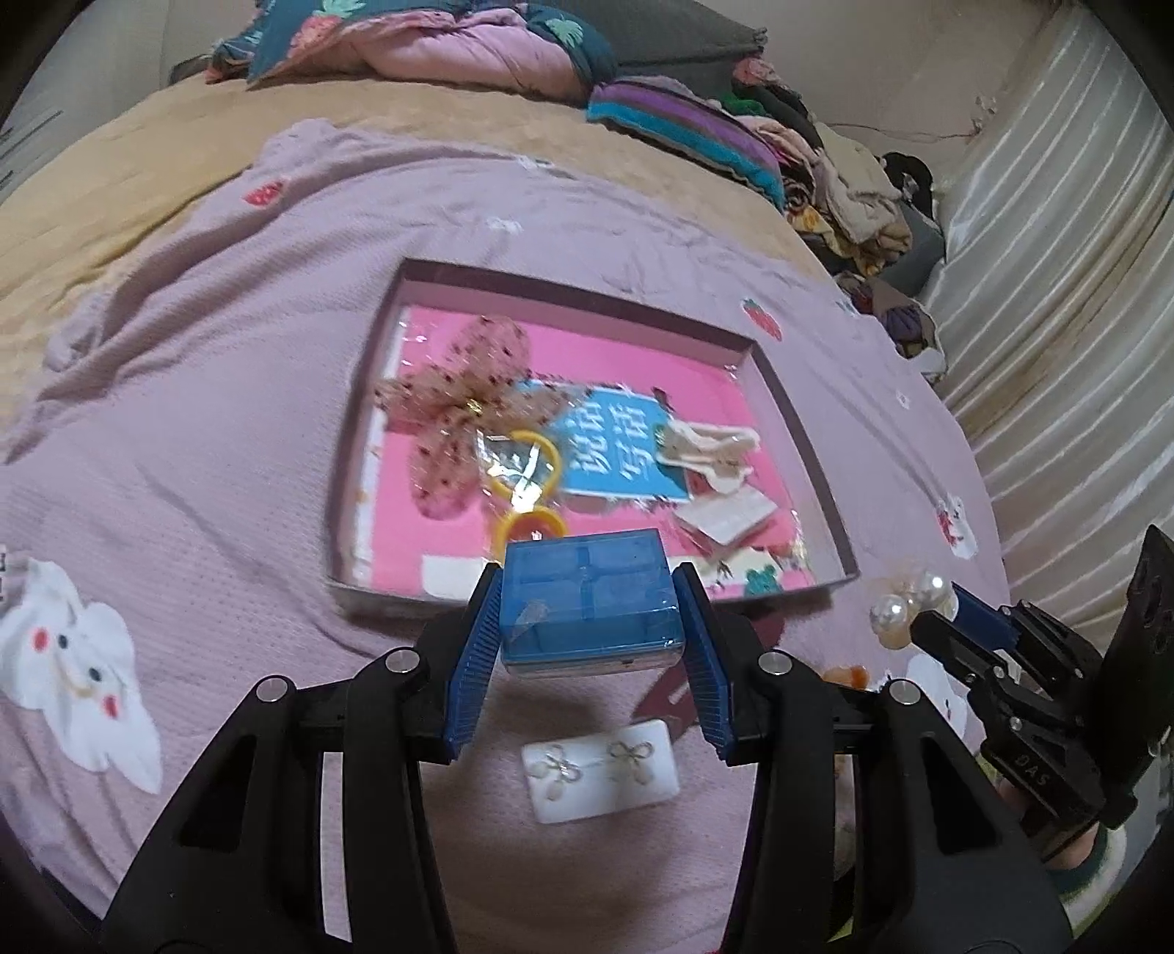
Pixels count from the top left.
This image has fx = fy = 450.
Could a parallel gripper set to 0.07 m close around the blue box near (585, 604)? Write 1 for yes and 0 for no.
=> 1
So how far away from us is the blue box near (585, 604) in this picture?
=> 10 cm
